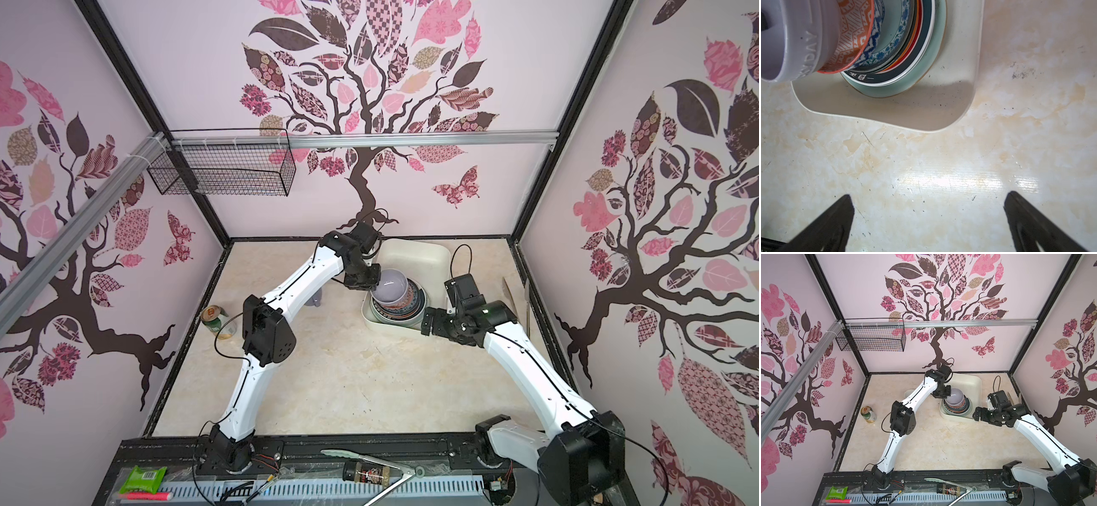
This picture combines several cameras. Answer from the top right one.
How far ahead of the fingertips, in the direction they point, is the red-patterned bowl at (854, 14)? 0.117 meters.
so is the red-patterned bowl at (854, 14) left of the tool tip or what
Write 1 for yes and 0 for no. 1
